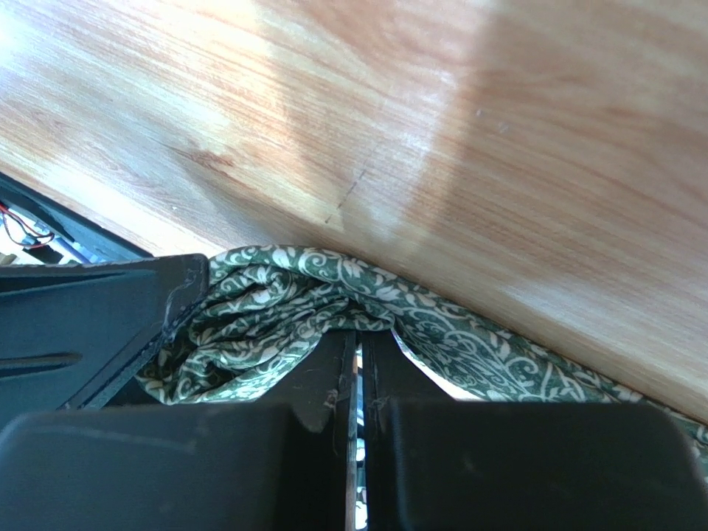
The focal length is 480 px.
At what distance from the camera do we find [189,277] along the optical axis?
121 millimetres

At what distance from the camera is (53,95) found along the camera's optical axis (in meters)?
0.132

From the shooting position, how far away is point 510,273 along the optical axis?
86mm

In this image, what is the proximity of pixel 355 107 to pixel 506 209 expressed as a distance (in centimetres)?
2.6

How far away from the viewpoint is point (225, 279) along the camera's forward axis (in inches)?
5.29

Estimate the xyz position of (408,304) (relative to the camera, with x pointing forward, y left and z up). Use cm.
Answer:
(11.4, -1.3, -0.9)

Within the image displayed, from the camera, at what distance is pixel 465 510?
3.0cm

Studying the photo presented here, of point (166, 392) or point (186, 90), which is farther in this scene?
point (166, 392)

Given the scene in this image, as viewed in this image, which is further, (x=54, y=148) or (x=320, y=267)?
(x=54, y=148)

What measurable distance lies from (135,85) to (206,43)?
0.115 feet

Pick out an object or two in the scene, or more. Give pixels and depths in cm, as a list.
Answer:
- fabric (254,320): 14.2 cm

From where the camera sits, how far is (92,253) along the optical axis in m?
0.471

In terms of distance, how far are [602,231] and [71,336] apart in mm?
115

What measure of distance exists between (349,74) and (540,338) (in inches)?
2.93

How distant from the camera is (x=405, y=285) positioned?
0.373 feet

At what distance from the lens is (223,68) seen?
75 millimetres

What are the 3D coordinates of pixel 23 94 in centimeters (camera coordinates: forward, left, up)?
(14.6, 10.1, 5.2)

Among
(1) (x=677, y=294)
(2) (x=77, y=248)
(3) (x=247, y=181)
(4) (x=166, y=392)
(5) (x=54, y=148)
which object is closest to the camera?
(1) (x=677, y=294)
